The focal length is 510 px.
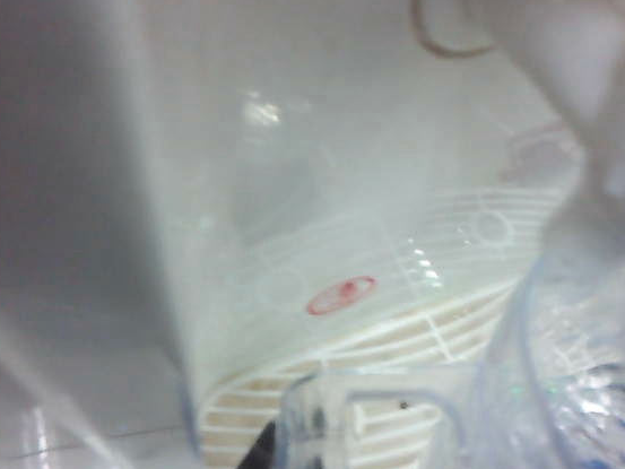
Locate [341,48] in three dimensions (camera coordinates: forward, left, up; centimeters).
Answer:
(8.1, -0.5, 3.0)

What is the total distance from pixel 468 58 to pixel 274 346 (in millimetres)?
130

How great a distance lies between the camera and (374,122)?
3.94 inches

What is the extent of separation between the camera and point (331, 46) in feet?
0.264

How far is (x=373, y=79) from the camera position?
0.295 ft

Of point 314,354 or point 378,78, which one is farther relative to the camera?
point 314,354

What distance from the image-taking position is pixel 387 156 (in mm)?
112

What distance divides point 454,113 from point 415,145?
0.035 ft

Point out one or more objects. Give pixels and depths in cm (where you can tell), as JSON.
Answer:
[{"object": "rippled mug wall", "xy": [605, 411]}, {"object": "slotted drip tray", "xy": [408, 347], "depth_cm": 22.9}, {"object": "blurred outlet", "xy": [598, 72]}]

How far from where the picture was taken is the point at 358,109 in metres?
0.095

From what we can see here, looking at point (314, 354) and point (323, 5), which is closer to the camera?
point (323, 5)

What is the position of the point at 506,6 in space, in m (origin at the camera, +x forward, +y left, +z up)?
(0.086, -0.033, 0.039)

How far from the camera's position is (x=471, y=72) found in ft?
0.319

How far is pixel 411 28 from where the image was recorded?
0.272ft

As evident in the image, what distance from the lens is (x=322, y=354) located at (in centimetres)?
21.9
